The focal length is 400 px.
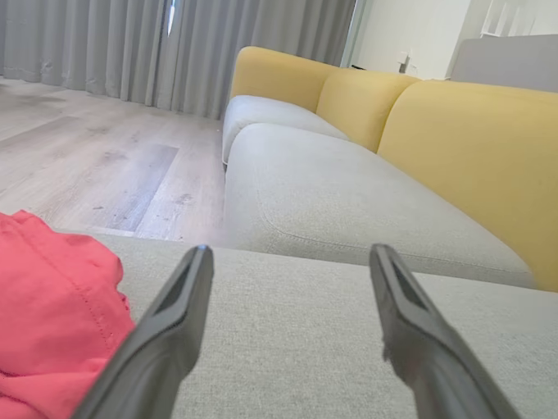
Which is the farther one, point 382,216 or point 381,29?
point 381,29

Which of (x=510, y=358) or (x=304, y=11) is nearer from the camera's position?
(x=510, y=358)

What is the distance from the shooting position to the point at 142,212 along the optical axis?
4.662 ft

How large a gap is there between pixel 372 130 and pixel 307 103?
3.650ft

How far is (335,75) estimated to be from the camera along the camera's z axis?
8.611 ft

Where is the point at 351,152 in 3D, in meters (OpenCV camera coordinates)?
(0.249, -0.191, 1.366)

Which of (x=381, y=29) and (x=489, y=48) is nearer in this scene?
(x=489, y=48)

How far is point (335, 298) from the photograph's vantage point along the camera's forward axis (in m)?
0.382

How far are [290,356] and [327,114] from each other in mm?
2376

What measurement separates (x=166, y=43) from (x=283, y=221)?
3208mm

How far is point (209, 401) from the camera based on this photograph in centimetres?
23.4

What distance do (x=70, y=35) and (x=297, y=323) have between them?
12.219 feet

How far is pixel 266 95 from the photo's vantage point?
2.827m

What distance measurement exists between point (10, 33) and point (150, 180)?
2517 mm

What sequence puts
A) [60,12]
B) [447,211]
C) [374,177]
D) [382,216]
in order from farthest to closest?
1. [60,12]
2. [374,177]
3. [447,211]
4. [382,216]

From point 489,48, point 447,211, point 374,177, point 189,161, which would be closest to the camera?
point 447,211

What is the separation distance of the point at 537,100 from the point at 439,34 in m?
1.210

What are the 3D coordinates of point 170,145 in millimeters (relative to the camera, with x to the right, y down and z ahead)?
(-635, -372, 2374)

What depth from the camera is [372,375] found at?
284 millimetres

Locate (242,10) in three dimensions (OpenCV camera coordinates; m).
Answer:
(-0.305, -1.658, 3.393)

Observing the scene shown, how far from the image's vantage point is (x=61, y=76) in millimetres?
3378

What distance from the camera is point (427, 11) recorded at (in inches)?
85.12

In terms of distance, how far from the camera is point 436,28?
6.699 ft
